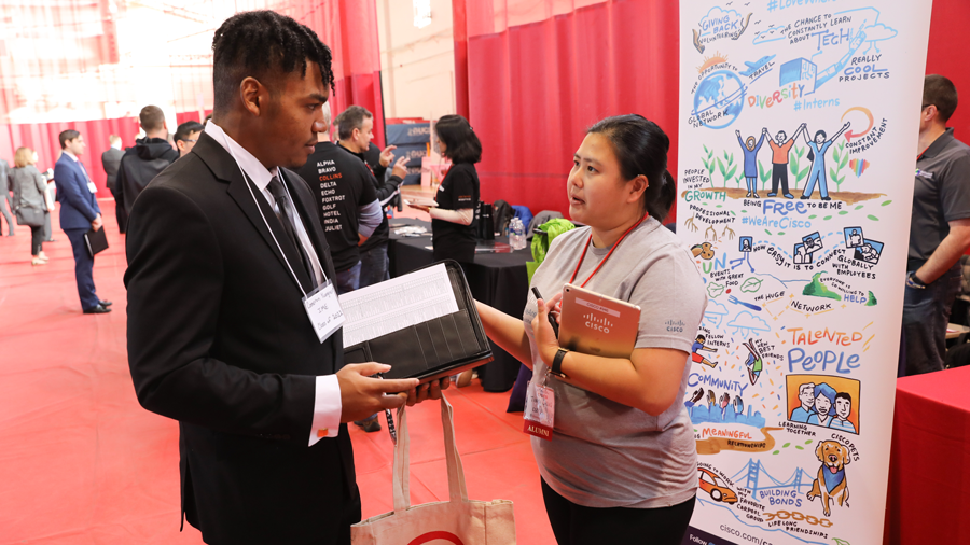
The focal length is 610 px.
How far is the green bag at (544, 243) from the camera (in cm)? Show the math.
Edge pixels: (575, 226), (528, 284)
True size ≈ 41.3 cm
Size in the image = √((575 − 528)² + (284 − 226)²) = 75 px
Distance = focal length × true size / size in the image = 610 × 41.3 / 75 = 335.9 cm
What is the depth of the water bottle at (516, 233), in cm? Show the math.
Edge pixels: (515, 217), (518, 249)
True size ≈ 23.9 cm
Size in the image = √((518 − 515)² + (249 − 217)²) = 32 px
Distance = focal length × true size / size in the image = 610 × 23.9 / 32 = 455.6 cm
